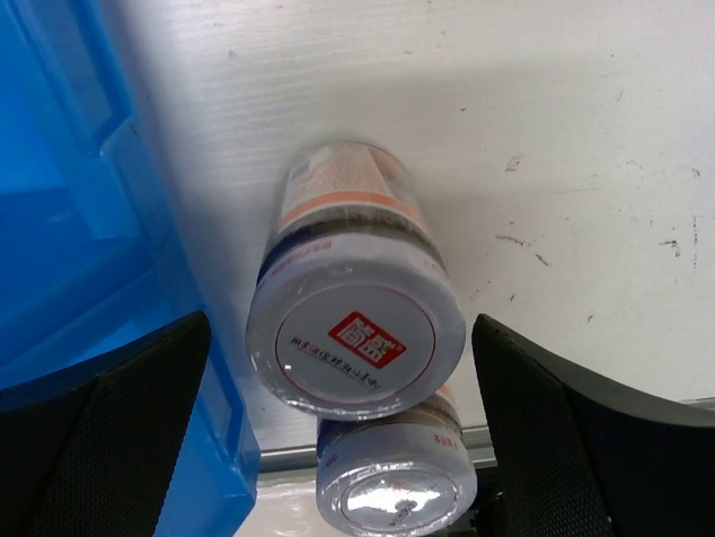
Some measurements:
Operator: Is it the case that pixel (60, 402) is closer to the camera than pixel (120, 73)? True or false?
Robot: true
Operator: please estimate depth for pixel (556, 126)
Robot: approximately 18.7cm
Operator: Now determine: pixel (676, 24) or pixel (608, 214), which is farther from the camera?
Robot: pixel (608, 214)
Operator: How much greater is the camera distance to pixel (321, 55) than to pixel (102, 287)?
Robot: approximately 3.4cm
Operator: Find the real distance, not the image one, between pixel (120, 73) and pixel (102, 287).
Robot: approximately 6.9cm
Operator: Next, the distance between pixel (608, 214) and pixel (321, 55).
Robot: approximately 15.2cm
